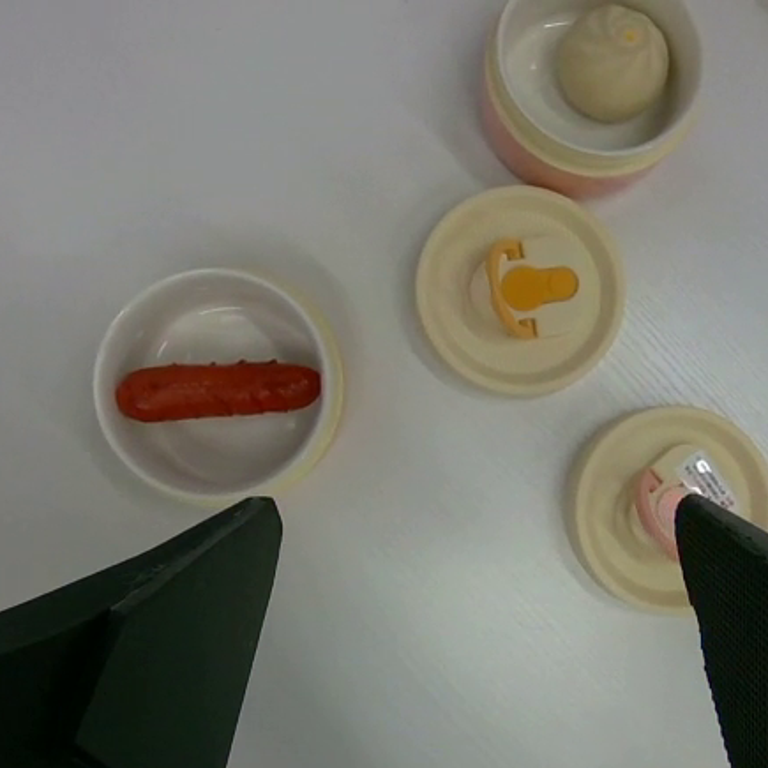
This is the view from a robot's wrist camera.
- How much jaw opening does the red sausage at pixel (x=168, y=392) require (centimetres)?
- Approx. 2.5 cm
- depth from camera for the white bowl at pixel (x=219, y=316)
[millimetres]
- Approx. 363 mm
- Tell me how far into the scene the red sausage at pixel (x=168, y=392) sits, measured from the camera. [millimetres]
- Approx. 323 mm
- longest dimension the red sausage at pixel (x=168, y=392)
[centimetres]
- Approx. 9.4 cm
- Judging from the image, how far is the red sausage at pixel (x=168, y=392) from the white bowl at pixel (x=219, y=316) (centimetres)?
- Approx. 5.8 cm
